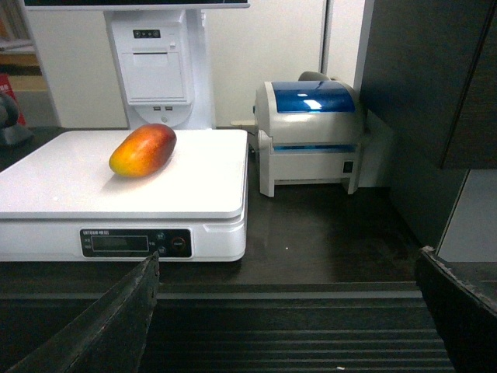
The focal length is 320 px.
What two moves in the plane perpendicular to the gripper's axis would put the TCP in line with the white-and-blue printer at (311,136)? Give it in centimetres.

Go 7.4 cm to the right and 10.2 cm down.

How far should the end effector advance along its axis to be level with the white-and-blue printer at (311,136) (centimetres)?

Approx. 40.2 cm.

